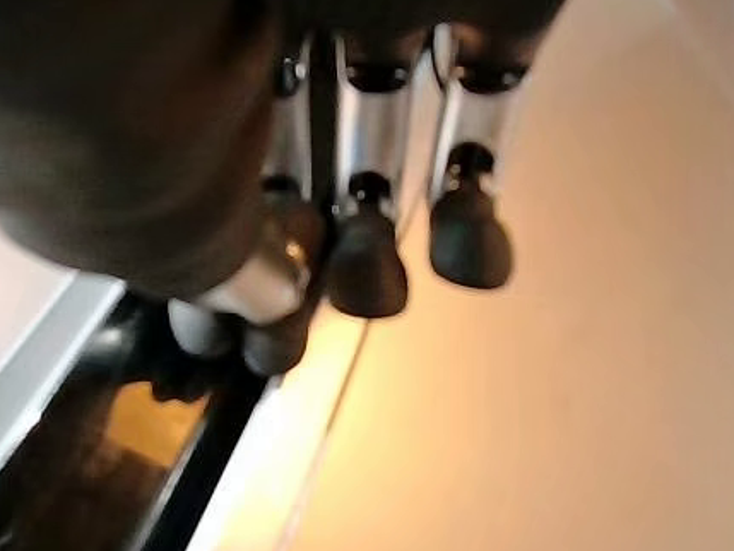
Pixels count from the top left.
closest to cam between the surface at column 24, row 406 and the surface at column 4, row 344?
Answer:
surface at column 24, row 406
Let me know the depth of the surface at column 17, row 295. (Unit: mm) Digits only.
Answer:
159
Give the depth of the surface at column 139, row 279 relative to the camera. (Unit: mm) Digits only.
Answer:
73
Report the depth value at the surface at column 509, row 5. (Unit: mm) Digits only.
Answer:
81
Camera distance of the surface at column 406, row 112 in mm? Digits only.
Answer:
127
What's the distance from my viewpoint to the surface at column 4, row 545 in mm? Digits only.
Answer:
91
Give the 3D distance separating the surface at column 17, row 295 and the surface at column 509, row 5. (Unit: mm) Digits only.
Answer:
157
